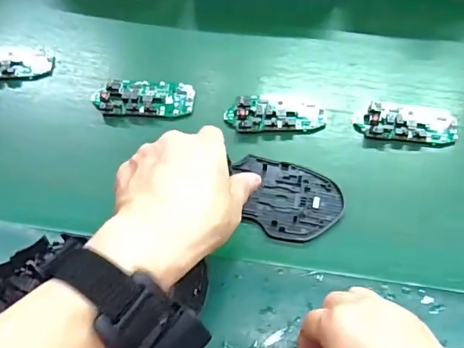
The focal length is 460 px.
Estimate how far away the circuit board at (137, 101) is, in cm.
45.7
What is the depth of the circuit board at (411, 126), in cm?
45.3
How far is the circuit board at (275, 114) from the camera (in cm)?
44.9
